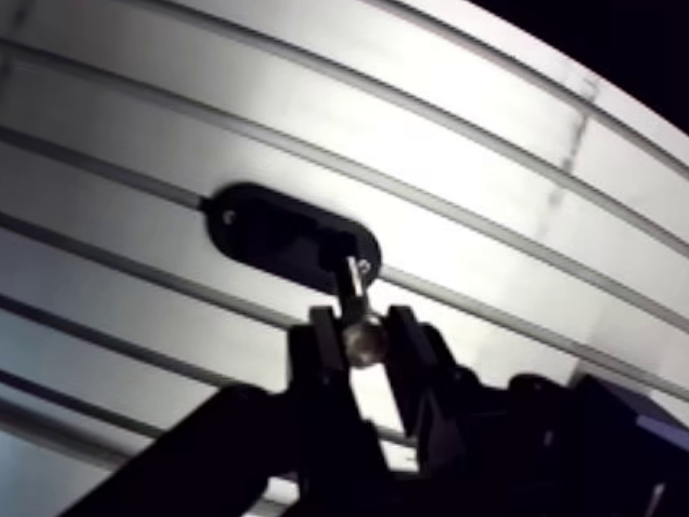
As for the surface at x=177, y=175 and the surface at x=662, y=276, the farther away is the surface at x=662, y=276.
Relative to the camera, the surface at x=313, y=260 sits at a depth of 35.3 cm.
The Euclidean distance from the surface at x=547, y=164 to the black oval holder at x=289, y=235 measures 17.3 cm.
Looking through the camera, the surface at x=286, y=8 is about 33.1 cm away.
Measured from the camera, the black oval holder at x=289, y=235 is 34.7 cm away.
